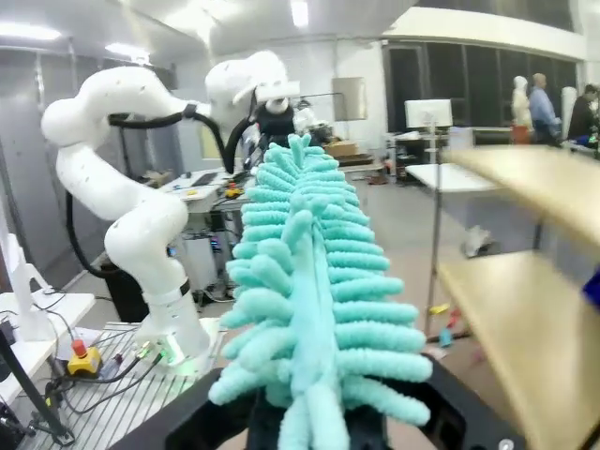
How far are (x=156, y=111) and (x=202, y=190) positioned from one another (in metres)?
1.621

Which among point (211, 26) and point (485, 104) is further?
point (485, 104)

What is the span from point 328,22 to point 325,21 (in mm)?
124

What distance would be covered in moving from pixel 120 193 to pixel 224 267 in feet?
5.785

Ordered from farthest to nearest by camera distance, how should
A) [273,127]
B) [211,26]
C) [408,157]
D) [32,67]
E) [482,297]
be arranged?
[408,157] > [211,26] > [32,67] > [273,127] > [482,297]

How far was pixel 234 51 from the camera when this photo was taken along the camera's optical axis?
5.365 metres

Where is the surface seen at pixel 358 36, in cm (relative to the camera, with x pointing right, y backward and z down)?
(108.4, -555.3, -371.3)

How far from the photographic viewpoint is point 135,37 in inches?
129.76

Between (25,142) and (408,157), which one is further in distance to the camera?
(408,157)

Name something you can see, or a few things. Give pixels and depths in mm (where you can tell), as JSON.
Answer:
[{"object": "duster", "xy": [300, 282]}, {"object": "shelf boards", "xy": [534, 328], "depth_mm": 330}]

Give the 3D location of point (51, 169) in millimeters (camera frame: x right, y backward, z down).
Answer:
(-2813, -3000, -713)

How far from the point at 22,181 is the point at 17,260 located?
9.457 ft

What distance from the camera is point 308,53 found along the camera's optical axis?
568.0 centimetres

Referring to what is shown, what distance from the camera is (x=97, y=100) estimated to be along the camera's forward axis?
25.02 inches

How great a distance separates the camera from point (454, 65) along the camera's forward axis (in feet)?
18.915

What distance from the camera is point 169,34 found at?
3.627 meters

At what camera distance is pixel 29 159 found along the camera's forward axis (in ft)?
8.682

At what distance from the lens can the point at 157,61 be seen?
4.656 metres
